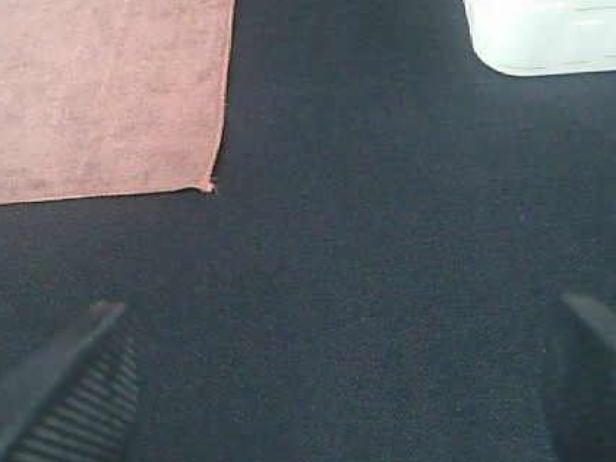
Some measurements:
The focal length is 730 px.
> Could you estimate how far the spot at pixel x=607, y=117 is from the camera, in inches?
Approximately 17.3 inches
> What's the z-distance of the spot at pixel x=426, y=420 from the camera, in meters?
Approximately 0.351 meters
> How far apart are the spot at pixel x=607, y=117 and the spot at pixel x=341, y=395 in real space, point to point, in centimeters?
Approximately 23.6 centimeters
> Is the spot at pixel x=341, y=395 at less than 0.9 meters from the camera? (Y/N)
Y
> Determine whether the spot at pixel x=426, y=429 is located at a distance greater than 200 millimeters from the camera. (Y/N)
Y
